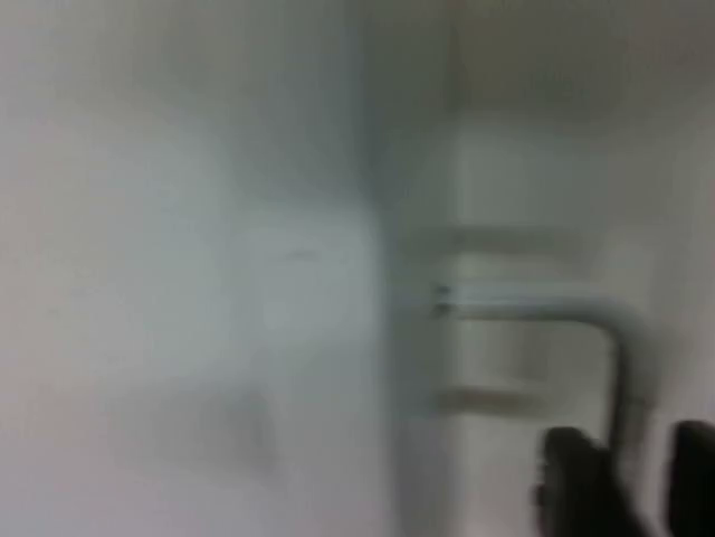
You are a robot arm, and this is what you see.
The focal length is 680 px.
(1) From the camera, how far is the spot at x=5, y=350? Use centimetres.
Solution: approx. 16.9 centimeters
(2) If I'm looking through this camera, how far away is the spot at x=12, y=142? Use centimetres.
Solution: approx. 13.9 centimeters
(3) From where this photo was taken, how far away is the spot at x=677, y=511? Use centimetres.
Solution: approx. 8.7 centimeters
